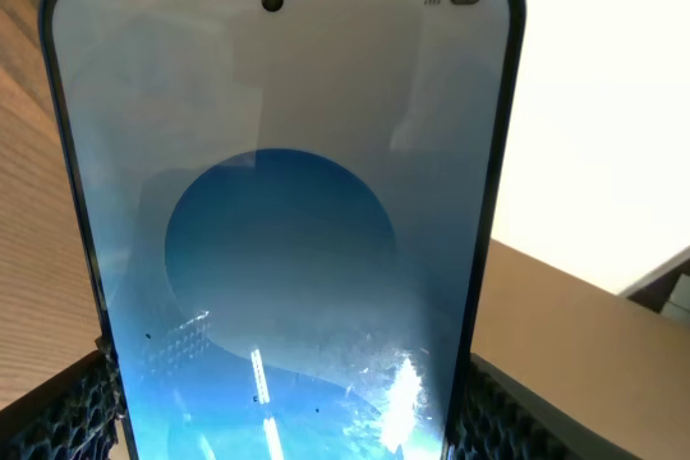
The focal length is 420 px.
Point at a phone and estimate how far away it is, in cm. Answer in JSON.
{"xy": [283, 127], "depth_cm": 6.9}
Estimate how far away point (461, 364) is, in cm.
8.3
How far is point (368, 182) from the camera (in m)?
0.07
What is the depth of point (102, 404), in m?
0.09
